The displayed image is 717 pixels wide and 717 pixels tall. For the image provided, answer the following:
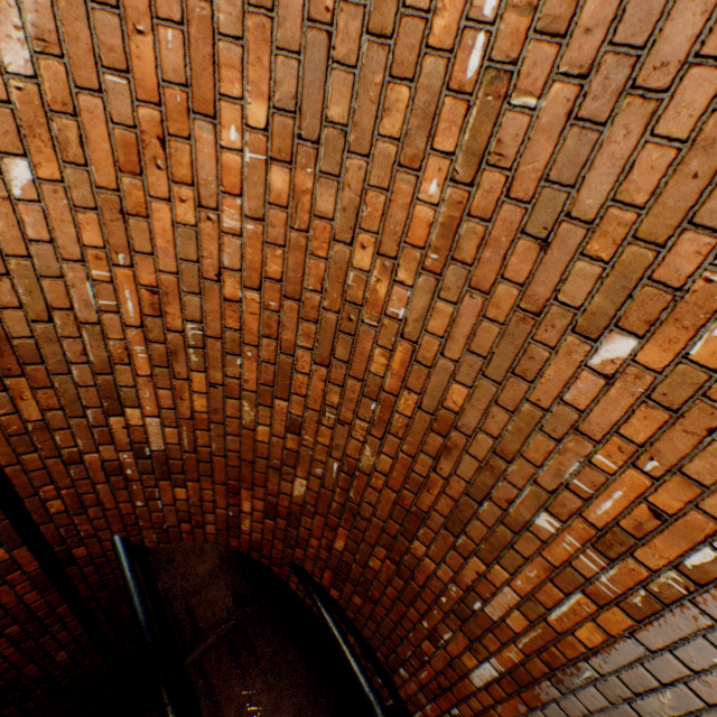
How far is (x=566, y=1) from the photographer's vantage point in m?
0.89

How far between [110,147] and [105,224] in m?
0.30

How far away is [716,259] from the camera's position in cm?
91

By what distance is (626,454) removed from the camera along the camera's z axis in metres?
1.19

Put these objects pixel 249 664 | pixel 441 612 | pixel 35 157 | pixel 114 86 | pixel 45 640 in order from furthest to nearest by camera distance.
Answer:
pixel 45 640, pixel 249 664, pixel 441 612, pixel 35 157, pixel 114 86

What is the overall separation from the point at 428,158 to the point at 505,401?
3.06 feet

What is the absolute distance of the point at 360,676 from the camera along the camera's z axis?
2.53m

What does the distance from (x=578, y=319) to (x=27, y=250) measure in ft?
6.88

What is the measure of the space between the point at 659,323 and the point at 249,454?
214 centimetres

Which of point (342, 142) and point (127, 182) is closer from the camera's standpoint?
point (342, 142)

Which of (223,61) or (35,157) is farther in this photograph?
(35,157)

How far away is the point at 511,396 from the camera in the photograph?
1.40 m

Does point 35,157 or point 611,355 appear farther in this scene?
point 35,157

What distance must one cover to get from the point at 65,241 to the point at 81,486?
1.68 metres

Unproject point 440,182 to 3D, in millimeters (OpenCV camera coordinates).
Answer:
(275, -590, 1199)

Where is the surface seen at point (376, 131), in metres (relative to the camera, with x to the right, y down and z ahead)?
(0.06, -0.75, 1.19)

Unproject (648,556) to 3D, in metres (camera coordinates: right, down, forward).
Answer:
(1.00, 0.68, 1.24)

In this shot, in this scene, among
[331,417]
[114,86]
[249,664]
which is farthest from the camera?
[249,664]

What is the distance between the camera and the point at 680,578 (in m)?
1.18

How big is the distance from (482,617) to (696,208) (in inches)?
81.2

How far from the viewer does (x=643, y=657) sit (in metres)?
1.35

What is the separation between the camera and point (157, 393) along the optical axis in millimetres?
2008

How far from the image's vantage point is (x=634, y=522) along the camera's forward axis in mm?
1236
